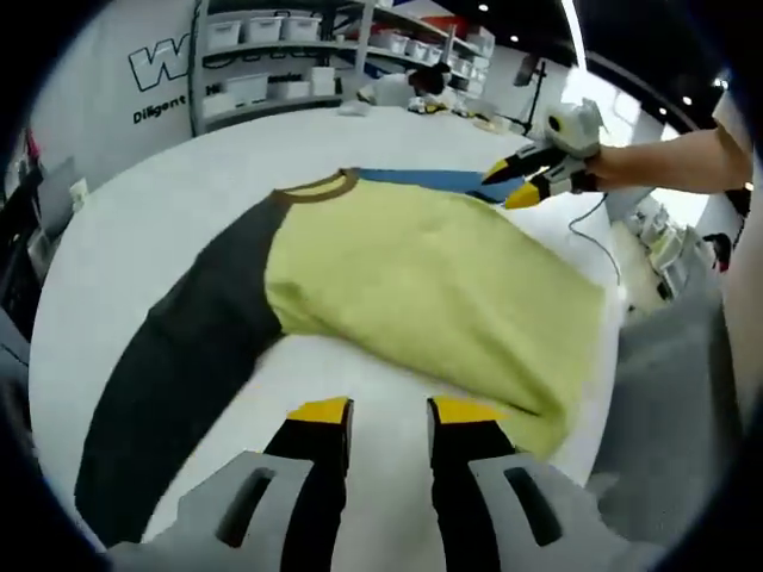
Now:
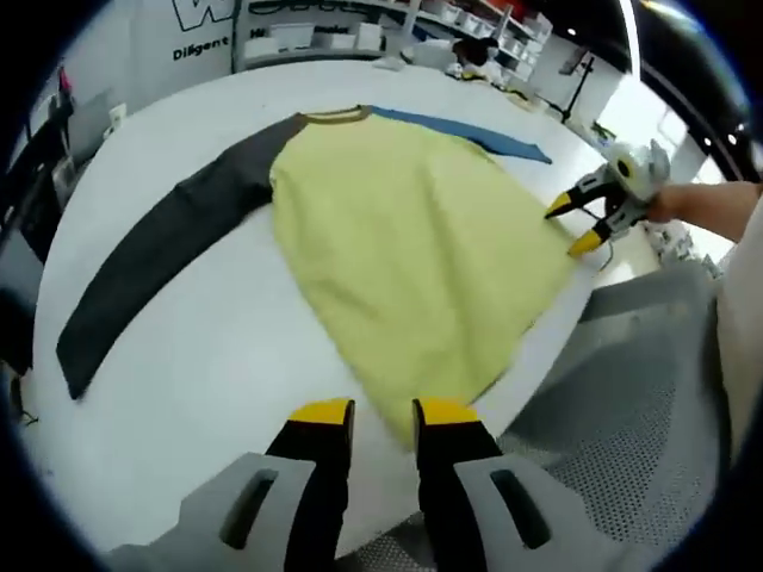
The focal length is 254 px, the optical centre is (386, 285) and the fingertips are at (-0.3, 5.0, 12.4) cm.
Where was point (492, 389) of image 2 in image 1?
[560, 452]
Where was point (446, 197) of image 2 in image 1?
[463, 266]
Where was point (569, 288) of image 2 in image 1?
[600, 333]
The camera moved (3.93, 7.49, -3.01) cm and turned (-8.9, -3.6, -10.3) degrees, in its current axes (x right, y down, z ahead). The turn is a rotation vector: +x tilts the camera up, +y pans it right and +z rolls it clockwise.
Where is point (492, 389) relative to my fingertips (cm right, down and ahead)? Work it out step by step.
In image 1: (560, 452)
Lens distortion: too large to triangulate
Depth ≈ 16.3 cm
Right of the camera ≈ 7.8 cm
Down from the camera ≈ 7.6 cm
From the fingertips = (right, down, depth) - fingertips = (7.8, 7.6, 16.3) - (-0.3, 5.0, 12.4) = (8.1, 2.6, 3.9) cm
Would the fingertips close on that exact spot? no
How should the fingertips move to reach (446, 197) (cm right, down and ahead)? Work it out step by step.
In image 1: (463, 266)
Lens distortion: too large to triangulate
Depth ≈ 26.7 cm
Right of the camera ≈ 6.7 cm
Down from the camera ≈ -9.9 cm
From the fingertips = (right, down, depth) - fingertips = (6.7, -9.9, 26.7) - (-0.3, 5.0, 12.4) = (7.0, -14.9, 14.3) cm
Would the fingertips close on that exact spot? no
